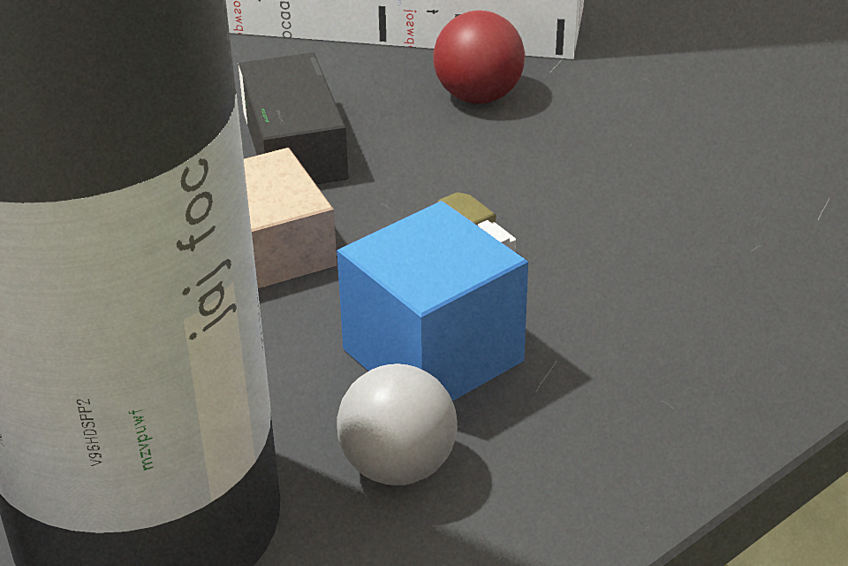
[request] How far from the cube at pixel (435, 299) is the box at pixel (295, 114)?
(A) 74.6 cm (B) 158.9 cm (C) 16.4 cm (D) 35.0 cm
[reply] C
[request] How far off is the cube at pixel (435, 299) from whoever took this picture?
(A) 71.3 cm (B) 46.9 cm
[reply] B
[request] How far away does the ball at pixel (397, 424) sit from the point where this was shot?
(A) 62.8 cm (B) 44.2 cm (C) 126.4 cm (D) 89.1 cm
[reply] B
[request] How far apart are the surface at (789, 539) and the ball at pixel (397, 424) in real space, point to point?
(A) 169.5 cm (B) 93.6 cm (C) 307.0 cm
[reply] B
[request] Guess how far the box at pixel (295, 114) is from the lens.
(A) 130.7 cm (B) 27.7 cm (C) 12.7 cm (D) 60.1 cm
[reply] D
[request] Relative to the camera, is the surface at (282, 212) farther off than the surface at (236, 42)?
(A) No (B) Yes
[reply] A
[request] The surface at (321, 126) is less than 100 cm from camera, true?
(A) No (B) Yes
[reply] B
